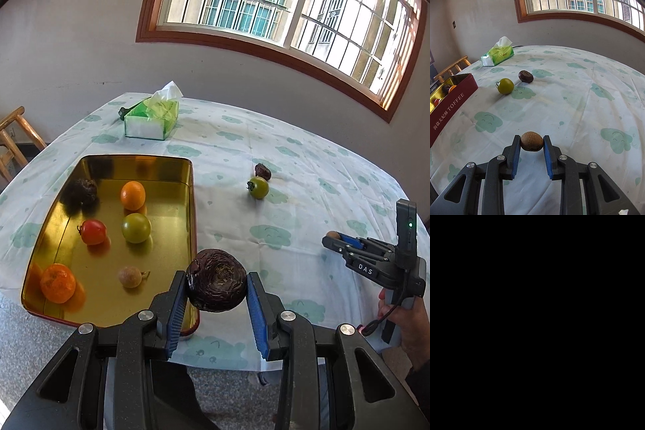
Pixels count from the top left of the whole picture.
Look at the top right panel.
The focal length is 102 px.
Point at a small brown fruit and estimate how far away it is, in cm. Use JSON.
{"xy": [531, 143], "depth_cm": 10.6}
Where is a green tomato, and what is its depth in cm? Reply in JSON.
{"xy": [506, 86], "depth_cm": 20.4}
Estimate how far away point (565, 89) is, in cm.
20.8
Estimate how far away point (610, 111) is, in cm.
15.2
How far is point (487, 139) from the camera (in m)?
0.148
